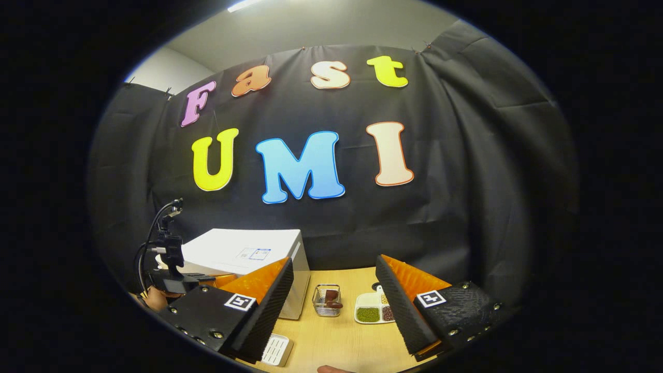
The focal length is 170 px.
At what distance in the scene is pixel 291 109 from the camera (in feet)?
2.106

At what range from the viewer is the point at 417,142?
642 millimetres

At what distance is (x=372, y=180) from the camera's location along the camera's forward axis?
2.199 ft

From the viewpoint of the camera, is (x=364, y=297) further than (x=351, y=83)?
No

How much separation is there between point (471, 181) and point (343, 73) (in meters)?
0.835

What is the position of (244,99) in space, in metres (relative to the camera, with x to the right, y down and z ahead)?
(-0.436, -0.510, 0.621)

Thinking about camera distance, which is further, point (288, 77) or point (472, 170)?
point (288, 77)

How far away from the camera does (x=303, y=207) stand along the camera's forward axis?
0.682m

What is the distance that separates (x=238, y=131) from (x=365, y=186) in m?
0.646

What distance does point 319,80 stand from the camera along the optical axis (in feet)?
2.077

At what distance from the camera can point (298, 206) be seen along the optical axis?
68.1 centimetres

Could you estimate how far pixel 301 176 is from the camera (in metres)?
0.674

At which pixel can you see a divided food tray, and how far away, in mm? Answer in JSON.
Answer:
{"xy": [373, 308], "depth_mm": 366}

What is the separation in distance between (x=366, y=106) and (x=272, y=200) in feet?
2.068

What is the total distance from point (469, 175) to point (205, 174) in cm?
123.4

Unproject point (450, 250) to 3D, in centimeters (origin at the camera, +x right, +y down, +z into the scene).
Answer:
(55.7, 32.4, 58.1)

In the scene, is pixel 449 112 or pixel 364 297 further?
pixel 449 112

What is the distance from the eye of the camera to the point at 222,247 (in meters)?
0.413
